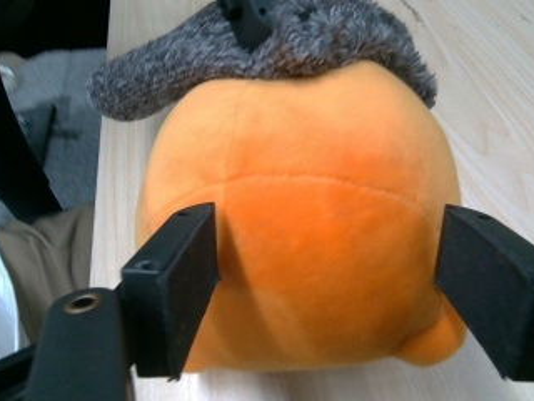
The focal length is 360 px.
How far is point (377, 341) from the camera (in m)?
0.100
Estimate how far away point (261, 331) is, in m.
0.099
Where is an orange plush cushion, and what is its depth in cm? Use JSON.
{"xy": [314, 154], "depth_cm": 9.5}
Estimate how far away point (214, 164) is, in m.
0.100
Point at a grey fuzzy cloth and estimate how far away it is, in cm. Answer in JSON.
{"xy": [329, 32], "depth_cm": 12.4}
